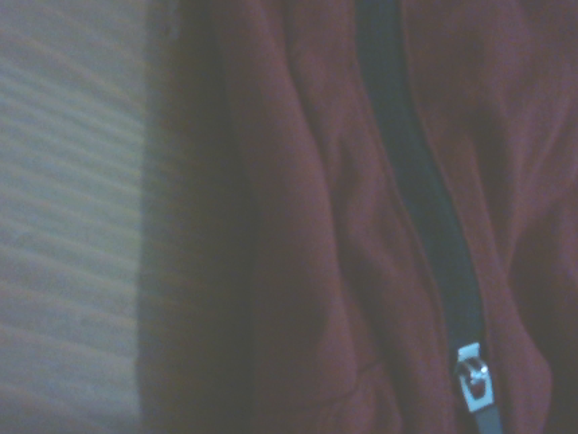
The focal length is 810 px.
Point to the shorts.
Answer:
(299, 204)

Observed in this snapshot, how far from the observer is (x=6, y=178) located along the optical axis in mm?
110

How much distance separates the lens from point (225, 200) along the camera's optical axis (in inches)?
5.33

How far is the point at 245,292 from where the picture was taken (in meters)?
0.14

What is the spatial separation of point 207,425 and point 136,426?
0.044 feet

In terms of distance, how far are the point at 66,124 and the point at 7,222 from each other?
0.054 feet

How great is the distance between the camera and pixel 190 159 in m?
0.13

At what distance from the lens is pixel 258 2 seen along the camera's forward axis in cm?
13.2

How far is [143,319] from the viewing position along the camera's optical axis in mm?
125

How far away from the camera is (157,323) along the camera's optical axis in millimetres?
126

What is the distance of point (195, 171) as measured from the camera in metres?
0.13

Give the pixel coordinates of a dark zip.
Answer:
(399,109)

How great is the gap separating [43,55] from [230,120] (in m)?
0.03

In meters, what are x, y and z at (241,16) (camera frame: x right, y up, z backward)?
(-0.008, 0.032, -0.130)

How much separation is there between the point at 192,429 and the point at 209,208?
0.04 m

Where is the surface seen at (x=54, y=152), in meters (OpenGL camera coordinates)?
(-0.033, 0.009, -0.115)
